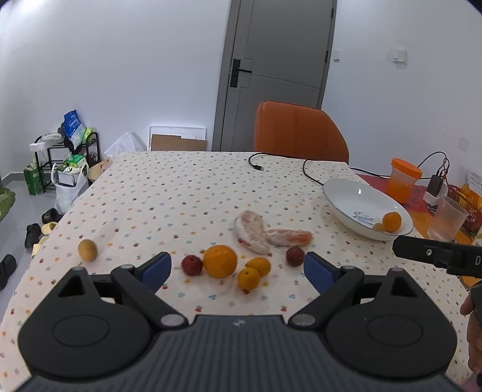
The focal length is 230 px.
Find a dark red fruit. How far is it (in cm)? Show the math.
Position in the image: (192, 265)
Edges: (191, 254), (191, 276)
Span in pixels = 276 - 254 = 22 px
True span ≈ 2.5 cm
Depth = focal length × true span / span in pixels = 230 × 2.5 / 22 = 26.1 cm
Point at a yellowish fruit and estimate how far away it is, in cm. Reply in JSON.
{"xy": [87, 249], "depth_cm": 22.5}
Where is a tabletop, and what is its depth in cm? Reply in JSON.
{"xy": [180, 193], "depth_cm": 41.0}
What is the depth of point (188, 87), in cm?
157.8
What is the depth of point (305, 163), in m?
0.663
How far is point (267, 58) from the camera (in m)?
1.527
